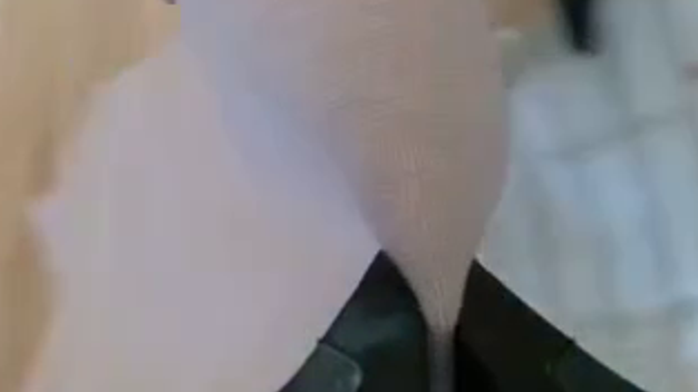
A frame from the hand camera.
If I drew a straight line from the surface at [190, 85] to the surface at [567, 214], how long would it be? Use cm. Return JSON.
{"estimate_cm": 17.9}
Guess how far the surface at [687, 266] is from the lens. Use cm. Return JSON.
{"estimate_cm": 26.6}
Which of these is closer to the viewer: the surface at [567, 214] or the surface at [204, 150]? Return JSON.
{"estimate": "surface at [567, 214]"}
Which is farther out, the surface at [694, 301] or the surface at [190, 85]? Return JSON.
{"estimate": "surface at [190, 85]"}
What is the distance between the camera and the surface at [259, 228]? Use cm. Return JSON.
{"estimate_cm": 31.4}
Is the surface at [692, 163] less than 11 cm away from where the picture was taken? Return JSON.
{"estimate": false}
